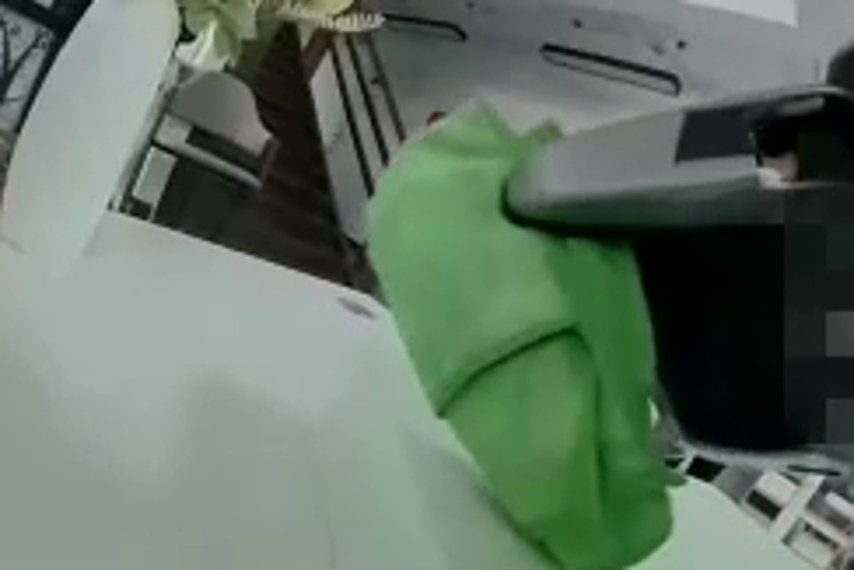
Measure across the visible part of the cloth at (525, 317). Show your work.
Actual size ≈ 17.2 cm
Endpoints: (442, 124), (631, 564)
Apparent size = √((631 - 442)² + (564 - 124)²) = 479 px
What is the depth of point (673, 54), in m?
3.361
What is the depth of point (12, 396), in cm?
16.4
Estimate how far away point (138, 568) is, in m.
0.138
